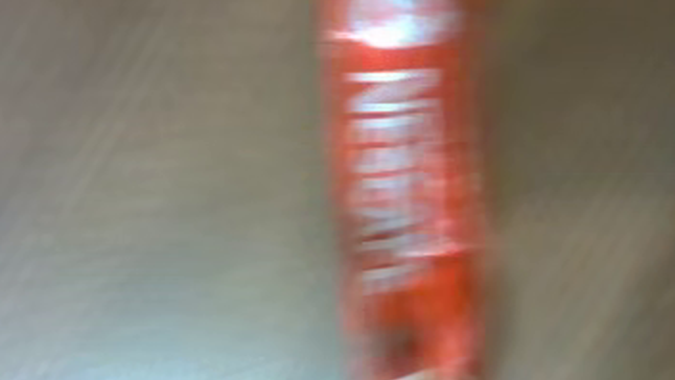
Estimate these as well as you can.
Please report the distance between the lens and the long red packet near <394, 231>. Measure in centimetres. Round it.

14 cm.

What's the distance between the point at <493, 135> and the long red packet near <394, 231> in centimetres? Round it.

3 cm.

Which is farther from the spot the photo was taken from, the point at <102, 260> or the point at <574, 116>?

The point at <102, 260>.

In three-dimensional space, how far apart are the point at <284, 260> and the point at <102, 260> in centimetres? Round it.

5 cm.

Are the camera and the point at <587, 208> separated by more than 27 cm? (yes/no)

No.

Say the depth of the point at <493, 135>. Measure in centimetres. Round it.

13 cm.

